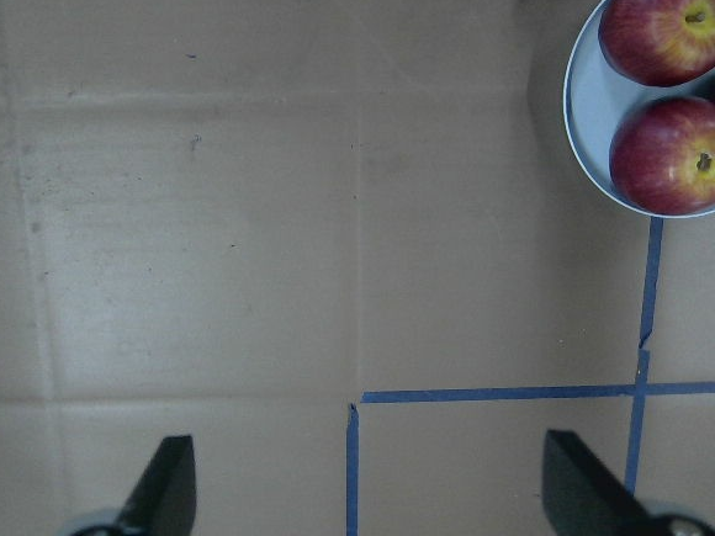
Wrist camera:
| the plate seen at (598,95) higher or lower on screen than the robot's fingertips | Higher. |
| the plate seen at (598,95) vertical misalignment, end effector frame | Up 0.14 metres. |
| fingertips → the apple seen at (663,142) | 0.32 metres. |
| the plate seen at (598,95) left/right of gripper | Right. |
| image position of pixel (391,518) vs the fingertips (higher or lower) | Lower. |
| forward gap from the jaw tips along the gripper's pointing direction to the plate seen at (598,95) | 0.27 metres. |
